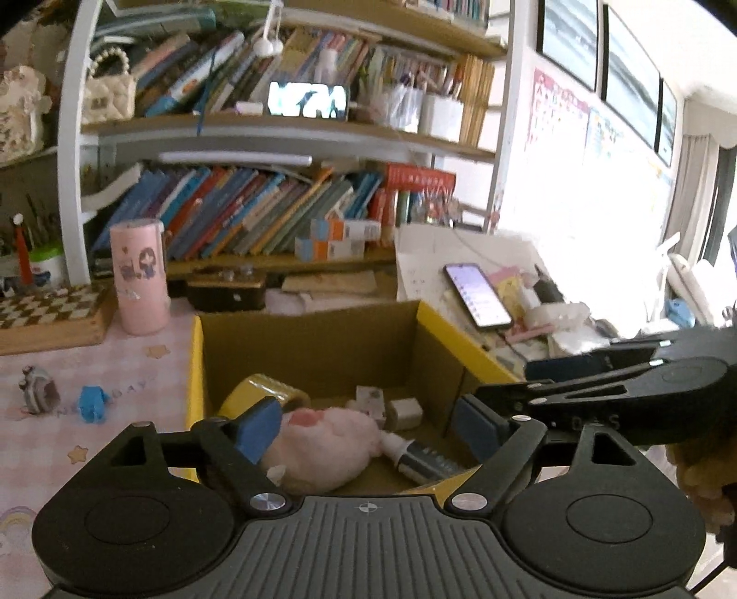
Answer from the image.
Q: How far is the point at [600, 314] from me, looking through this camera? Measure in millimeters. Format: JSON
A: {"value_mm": 1498}
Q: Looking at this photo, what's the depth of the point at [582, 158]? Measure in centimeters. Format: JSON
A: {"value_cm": 133}
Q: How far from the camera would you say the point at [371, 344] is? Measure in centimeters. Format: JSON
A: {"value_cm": 37}
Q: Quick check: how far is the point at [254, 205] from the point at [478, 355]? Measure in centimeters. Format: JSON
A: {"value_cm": 55}
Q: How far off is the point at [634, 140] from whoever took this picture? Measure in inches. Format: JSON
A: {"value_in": 59}
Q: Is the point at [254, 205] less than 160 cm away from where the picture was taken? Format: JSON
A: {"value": true}
